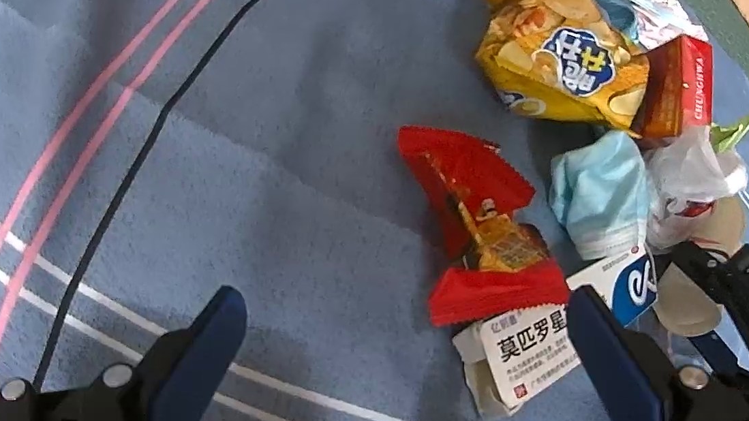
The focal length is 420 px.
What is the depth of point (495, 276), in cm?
15.3
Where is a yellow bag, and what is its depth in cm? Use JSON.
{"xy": [551, 55], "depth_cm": 18.9}
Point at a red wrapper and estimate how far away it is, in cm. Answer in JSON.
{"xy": [472, 187], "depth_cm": 17.4}
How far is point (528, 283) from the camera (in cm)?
15.8
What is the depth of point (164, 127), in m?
0.151
